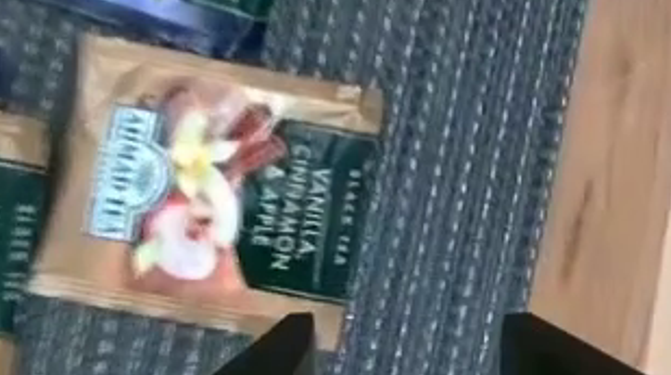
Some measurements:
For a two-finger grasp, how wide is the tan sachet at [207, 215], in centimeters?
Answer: 7.6 cm
